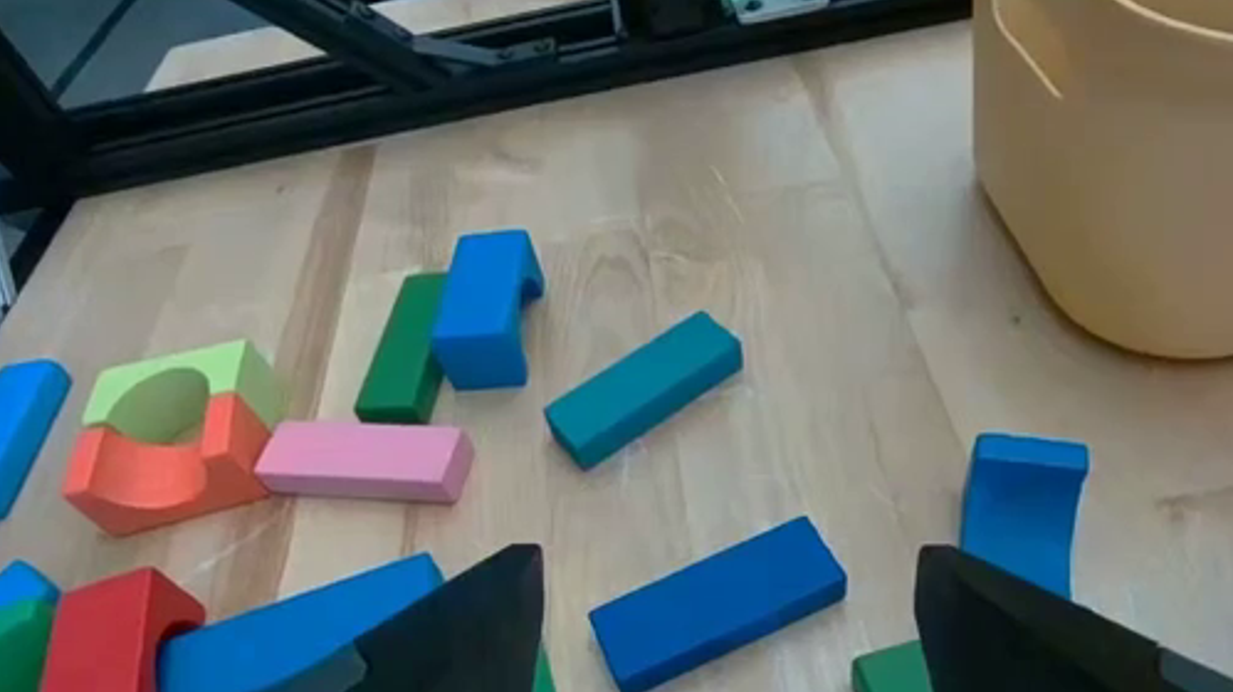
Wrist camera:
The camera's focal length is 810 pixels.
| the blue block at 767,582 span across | 27 mm |
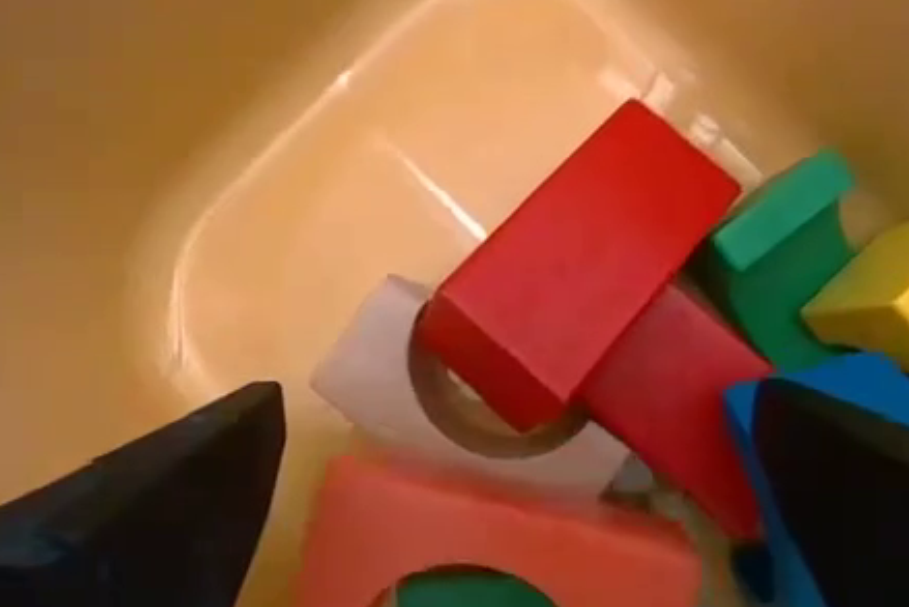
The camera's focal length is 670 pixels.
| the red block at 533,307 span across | 28 mm |
